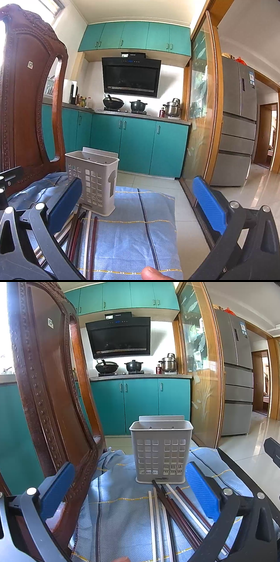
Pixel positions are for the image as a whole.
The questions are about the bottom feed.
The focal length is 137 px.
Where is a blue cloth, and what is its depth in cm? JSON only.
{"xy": [118, 515], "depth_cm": 23.5}
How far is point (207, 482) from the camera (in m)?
0.076
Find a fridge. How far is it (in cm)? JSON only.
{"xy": [237, 381], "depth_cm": 129.8}
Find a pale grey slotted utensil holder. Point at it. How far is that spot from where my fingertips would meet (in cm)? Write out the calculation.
Where the fingertips would meet: pixel (129, 460), depth ~ 13.1 cm
Pale grey slotted utensil holder: pixel (161, 453), depth ~ 30.3 cm
Forward = object depth - fingertip depth = 30.3 - 13.1 = 17.2 cm
Right of the fingertips ~ 7.2 cm
Down from the fingertips ~ 2.9 cm
Distance = sqrt(forward**2 + right**2 + down**2) = sqrt(17.2**2 + 7.2**2 + 2.9**2) = 18.9 cm
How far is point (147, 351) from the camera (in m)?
1.810
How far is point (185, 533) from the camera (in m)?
0.172
